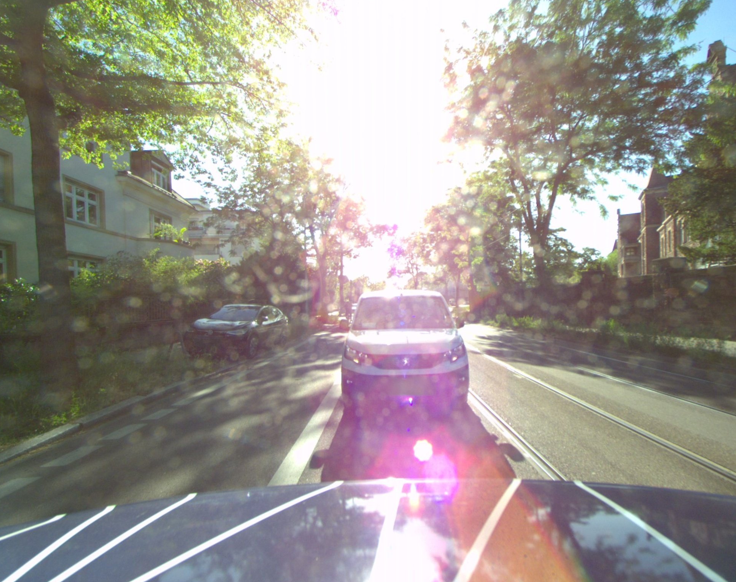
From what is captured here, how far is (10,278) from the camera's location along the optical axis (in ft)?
45.1

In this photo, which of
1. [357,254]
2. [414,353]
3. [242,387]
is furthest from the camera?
[357,254]

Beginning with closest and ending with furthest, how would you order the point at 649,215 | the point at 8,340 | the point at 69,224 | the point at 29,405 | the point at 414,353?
the point at 414,353
the point at 29,405
the point at 8,340
the point at 69,224
the point at 649,215

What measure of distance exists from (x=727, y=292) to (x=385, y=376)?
11.9 metres

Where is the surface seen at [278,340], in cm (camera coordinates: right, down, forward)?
(-317, 184, 1301)

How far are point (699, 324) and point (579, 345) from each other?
3831 millimetres

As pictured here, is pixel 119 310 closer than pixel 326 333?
Yes

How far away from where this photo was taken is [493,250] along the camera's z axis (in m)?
39.9

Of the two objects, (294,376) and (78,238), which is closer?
(294,376)

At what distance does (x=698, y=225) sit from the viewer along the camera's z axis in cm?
1563

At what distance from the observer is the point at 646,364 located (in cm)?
807

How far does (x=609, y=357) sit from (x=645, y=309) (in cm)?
559

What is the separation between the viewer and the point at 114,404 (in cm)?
593

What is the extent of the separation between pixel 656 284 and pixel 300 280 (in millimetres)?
25337

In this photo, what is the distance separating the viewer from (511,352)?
10641 mm

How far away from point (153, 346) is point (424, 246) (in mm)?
40781

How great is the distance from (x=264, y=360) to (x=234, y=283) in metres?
13.7

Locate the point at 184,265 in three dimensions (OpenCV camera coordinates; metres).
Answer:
(-9.78, -1.32, 19.93)

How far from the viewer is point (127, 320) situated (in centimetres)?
1229

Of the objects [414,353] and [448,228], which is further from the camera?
[448,228]

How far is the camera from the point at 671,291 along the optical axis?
1143 cm

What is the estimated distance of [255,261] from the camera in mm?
28905

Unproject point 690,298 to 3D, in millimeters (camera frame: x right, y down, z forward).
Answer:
(10958, 264, 10699)
